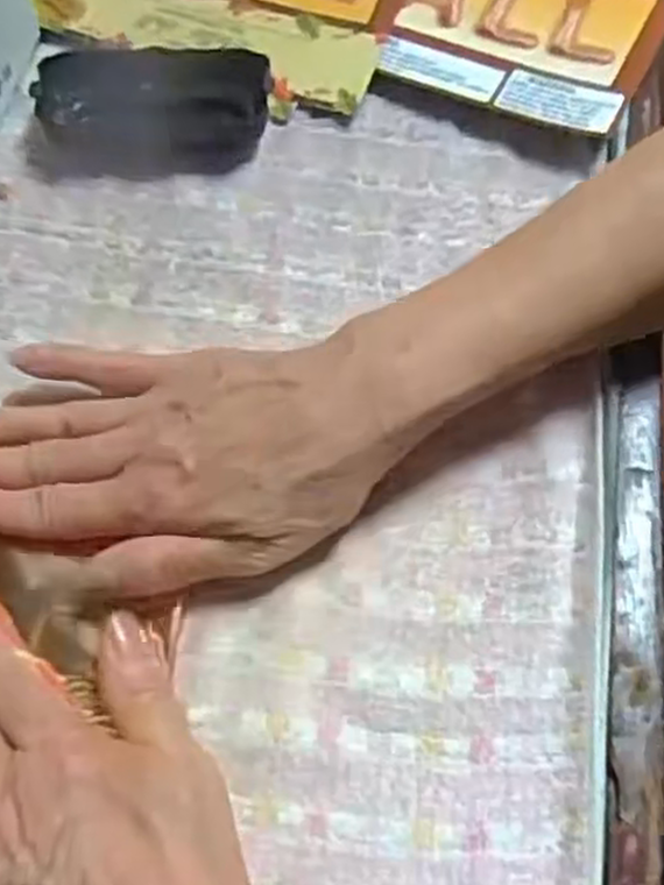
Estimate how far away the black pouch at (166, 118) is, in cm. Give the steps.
Edges: (33, 108), (269, 114)
Actual span ≈ 11.4 cm
Span in pixels = √((269 − 33)² + (114 − 108)²) = 236 px
Focal length ≈ 880 px
Depth = focal length × actual span ÷ span in pixels = 880 × 11.4 ÷ 236 = 42.5 cm
